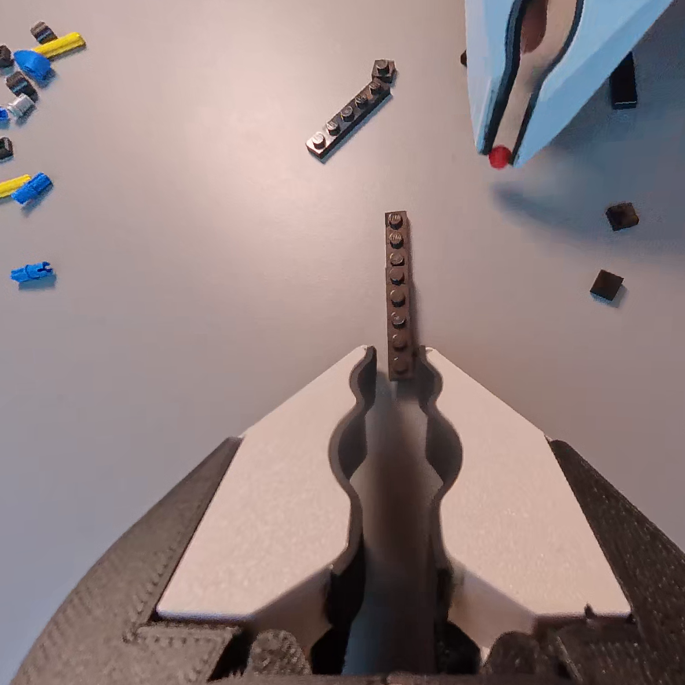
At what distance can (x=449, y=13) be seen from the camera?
0.681 feet

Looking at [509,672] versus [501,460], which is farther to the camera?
[501,460]

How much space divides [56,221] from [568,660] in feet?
0.76

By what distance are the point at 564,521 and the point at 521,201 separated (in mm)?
129

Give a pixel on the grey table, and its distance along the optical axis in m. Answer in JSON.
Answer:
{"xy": [203, 261], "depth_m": 0.189}

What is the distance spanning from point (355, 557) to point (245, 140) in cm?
18.2

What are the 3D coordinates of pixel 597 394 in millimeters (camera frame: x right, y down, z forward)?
(81, 17, 137)

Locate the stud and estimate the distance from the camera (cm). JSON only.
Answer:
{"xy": [499, 156], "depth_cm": 16.2}

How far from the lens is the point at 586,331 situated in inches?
5.70

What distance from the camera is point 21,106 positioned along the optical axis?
23.6 cm

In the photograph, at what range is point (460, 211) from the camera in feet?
0.56

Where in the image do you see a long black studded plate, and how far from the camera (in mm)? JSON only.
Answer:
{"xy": [397, 285], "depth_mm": 162}

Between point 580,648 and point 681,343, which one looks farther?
point 681,343

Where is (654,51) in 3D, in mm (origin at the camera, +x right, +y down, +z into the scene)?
(120, -109, 178)

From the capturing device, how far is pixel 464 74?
0.20m

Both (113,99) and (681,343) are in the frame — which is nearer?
(681,343)

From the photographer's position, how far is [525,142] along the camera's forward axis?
152mm

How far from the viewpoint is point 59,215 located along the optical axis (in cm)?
21.3

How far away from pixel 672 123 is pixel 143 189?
0.20 m

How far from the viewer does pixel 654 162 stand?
161 millimetres
